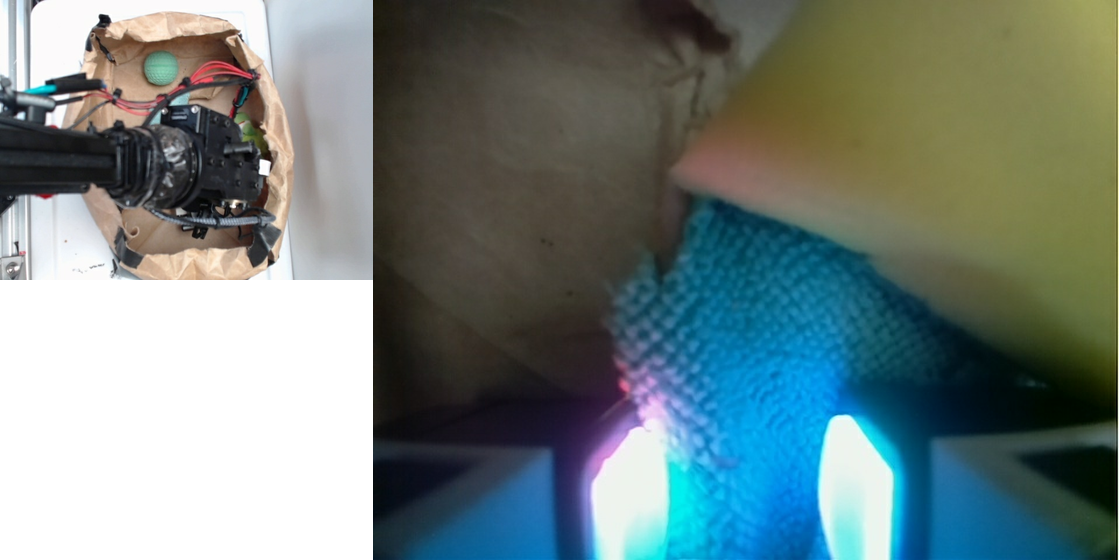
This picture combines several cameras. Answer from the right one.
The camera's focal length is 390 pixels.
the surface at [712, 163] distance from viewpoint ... 2.8 in
